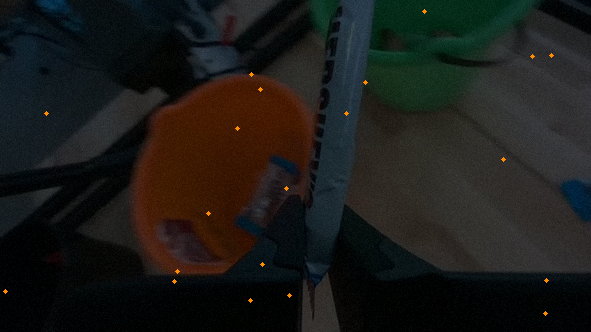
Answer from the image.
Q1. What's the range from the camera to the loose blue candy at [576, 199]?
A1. 24.7 centimeters

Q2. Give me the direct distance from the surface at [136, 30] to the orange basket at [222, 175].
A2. 17.3 centimeters

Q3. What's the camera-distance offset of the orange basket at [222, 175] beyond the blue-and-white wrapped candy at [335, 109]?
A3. 25.8 centimeters

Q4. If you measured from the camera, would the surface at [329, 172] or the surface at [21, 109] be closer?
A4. the surface at [329, 172]

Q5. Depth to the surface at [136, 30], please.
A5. 30.7 centimeters

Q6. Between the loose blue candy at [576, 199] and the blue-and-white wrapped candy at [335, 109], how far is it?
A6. 28.6 centimeters

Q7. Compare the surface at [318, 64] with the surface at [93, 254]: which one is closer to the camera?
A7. the surface at [93, 254]

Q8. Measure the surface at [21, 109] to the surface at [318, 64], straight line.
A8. 294.9 centimeters

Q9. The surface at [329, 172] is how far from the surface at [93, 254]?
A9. 36.1 centimeters

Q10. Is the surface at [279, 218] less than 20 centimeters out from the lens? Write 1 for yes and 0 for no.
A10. 1

